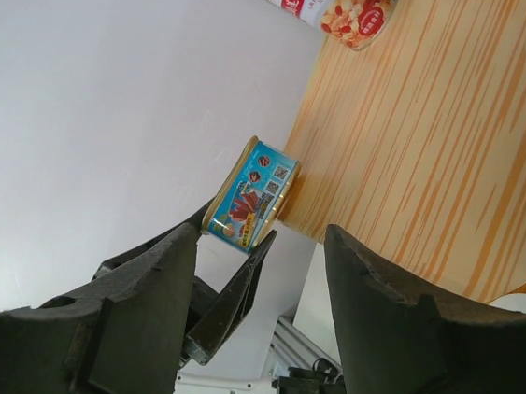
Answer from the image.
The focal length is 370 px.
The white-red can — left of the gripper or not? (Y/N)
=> N
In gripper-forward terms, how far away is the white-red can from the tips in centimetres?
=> 23.2
